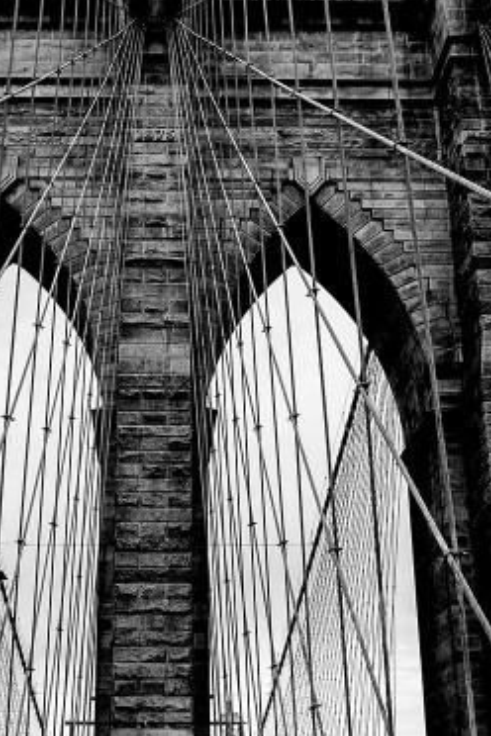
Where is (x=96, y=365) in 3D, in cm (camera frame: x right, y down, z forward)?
(-211, -4, 1621)

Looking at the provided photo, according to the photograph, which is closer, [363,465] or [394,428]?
[394,428]

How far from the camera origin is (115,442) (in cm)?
1582

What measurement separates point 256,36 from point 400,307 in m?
4.89

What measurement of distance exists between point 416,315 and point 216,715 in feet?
19.5

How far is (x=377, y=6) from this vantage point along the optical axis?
1772cm

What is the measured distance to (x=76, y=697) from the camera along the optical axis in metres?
14.0

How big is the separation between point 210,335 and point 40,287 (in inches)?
114

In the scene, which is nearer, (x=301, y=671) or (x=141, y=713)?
(x=141, y=713)

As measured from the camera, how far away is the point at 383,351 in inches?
691

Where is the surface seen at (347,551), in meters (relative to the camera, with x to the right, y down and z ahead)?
(2.03, 3.67, 23.26)

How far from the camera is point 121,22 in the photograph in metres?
18.2

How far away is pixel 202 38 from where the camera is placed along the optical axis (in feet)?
52.1

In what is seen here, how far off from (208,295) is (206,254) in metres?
0.71

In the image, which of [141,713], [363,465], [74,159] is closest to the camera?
[141,713]

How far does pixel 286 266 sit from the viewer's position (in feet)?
56.1

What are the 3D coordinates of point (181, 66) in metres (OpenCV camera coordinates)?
(-1.00, -4.59, 17.92)

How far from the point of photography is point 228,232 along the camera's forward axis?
16.9m

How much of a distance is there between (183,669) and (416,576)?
3888mm

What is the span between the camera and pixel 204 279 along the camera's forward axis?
55.1 ft

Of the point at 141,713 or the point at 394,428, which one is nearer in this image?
the point at 141,713

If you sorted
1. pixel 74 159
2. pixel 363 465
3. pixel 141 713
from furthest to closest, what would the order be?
pixel 363 465, pixel 74 159, pixel 141 713

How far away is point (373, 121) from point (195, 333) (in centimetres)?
412
